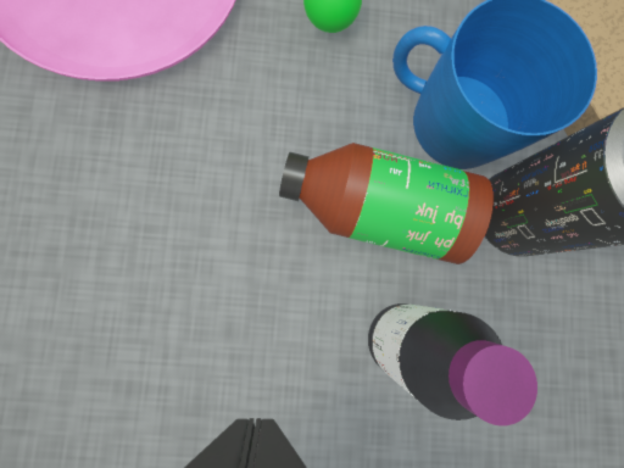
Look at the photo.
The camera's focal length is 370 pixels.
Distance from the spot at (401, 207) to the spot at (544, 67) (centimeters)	14.2
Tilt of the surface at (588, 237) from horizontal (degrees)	90
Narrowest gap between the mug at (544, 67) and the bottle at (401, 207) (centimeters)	1.2
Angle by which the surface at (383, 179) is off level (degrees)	5
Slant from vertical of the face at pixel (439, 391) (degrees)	27
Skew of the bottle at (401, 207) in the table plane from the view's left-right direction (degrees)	13
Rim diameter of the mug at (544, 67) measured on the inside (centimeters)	8.3
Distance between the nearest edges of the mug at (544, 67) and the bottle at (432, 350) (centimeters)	10.2
